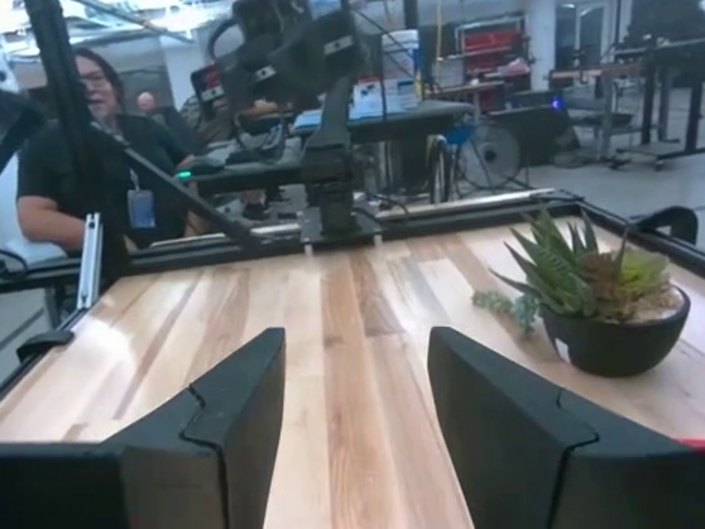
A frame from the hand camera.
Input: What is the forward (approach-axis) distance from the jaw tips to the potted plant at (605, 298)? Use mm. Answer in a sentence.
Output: In the pointing direction, the distance still to close between the jaws and the potted plant at (605, 298) is 231 mm.
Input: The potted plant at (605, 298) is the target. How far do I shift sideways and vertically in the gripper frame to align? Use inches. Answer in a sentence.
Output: The sideways and vertical offset from the gripper's axis to the potted plant at (605, 298) is 8.1 in to the right and 3.8 in down.
